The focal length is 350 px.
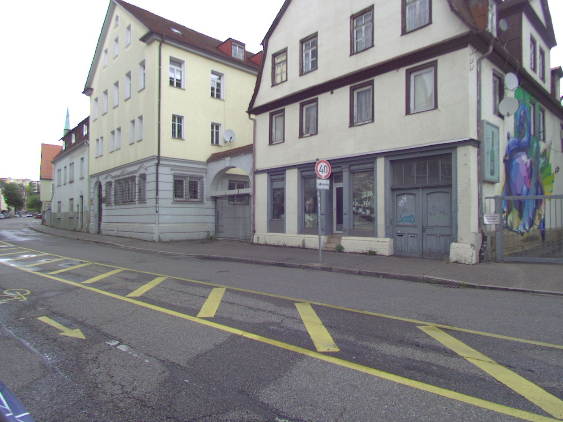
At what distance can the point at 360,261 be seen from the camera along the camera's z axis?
37.0 ft

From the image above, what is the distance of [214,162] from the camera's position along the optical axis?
67.1ft

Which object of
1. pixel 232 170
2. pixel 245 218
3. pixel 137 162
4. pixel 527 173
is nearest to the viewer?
pixel 527 173

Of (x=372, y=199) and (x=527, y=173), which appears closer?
(x=372, y=199)

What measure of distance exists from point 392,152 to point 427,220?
2.57m

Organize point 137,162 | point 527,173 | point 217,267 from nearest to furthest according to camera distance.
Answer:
1. point 217,267
2. point 527,173
3. point 137,162

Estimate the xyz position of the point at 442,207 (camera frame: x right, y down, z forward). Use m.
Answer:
(5.17, -0.12, 11.46)

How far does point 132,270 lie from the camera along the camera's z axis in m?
9.69

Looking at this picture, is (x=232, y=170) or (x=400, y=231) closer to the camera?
(x=400, y=231)

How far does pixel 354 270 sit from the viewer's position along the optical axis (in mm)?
9796

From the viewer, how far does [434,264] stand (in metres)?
10.5

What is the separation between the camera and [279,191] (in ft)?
54.6

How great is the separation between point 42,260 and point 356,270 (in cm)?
1026

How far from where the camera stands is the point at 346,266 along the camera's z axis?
10.3m

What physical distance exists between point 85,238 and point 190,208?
8.21 metres

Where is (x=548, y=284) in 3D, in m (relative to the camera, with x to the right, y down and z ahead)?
(5.83, 1.57, 7.87)

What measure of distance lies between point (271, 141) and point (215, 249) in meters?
5.67

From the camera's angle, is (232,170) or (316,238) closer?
(316,238)

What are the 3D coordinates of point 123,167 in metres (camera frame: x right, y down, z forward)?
(-10.00, -2.66, 21.95)

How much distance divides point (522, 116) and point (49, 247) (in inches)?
871

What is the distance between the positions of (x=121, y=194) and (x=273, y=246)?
1195cm

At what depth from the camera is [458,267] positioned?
10.0m

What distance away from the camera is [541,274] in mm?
8875
